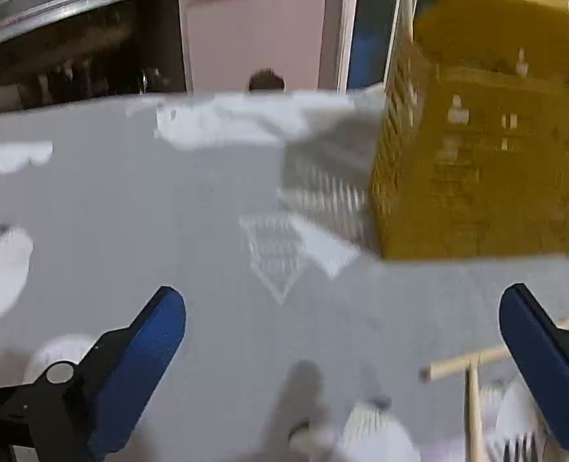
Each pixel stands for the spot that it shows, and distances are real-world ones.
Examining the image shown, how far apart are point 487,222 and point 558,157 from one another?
0.059 meters

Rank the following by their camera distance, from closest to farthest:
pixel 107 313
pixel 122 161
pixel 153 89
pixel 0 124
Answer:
1. pixel 107 313
2. pixel 122 161
3. pixel 0 124
4. pixel 153 89

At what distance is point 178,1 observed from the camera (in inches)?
33.64

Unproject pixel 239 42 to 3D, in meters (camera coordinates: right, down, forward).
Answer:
(-0.143, -0.544, 1.085)

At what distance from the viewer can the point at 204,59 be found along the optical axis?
1.036 metres

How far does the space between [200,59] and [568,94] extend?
102.8 centimetres

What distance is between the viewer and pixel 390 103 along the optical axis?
0.759 ft

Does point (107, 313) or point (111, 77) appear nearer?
point (107, 313)

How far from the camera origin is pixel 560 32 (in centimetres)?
19.7

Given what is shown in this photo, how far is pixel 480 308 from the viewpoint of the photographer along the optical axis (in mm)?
223

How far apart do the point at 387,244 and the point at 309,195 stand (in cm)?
7.3

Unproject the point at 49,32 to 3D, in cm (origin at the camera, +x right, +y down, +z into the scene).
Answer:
(-56.9, -43.1, 74.1)

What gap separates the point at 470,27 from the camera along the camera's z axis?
205mm

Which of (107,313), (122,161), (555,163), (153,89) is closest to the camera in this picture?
(555,163)

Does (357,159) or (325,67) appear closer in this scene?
(357,159)

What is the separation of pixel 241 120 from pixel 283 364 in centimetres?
21.4

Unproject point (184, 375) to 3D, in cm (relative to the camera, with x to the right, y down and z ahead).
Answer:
(-5.3, 7.6, 19.8)

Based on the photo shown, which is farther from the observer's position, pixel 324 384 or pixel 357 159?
pixel 357 159

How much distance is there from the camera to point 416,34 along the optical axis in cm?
21.1

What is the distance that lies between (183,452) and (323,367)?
3.36 inches

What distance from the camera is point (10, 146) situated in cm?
31.5

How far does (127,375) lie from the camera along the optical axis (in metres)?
0.083

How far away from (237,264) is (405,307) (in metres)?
0.103
